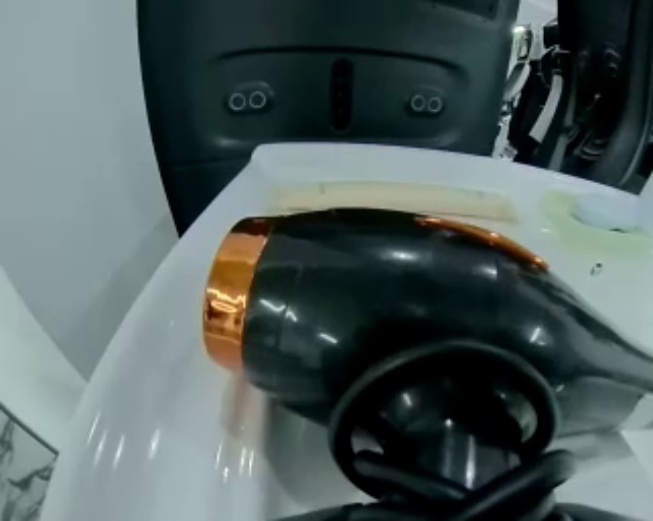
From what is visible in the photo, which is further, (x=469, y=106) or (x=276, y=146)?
(x=469, y=106)

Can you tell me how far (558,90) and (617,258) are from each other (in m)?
0.53

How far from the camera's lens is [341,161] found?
0.30 metres

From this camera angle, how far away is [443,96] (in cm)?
42.9

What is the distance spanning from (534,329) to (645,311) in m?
0.38

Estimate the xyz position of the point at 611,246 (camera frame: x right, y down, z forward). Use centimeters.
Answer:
(28.4, -3.6, 23.2)

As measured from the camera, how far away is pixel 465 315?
0.08 m

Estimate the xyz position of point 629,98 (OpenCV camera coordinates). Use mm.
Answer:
(479, -340, 366)

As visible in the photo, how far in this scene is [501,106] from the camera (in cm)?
48.0

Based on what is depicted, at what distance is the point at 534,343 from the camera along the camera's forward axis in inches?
3.07

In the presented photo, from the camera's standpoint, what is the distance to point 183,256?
177mm

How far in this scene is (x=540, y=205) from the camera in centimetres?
26.2

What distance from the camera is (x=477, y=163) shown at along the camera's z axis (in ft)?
1.00

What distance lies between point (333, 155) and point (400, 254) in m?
0.24

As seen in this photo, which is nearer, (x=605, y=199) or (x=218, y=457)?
(x=218, y=457)

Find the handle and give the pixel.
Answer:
(449, 438)

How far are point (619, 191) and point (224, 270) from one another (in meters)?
0.45

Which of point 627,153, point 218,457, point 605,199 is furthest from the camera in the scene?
point 627,153
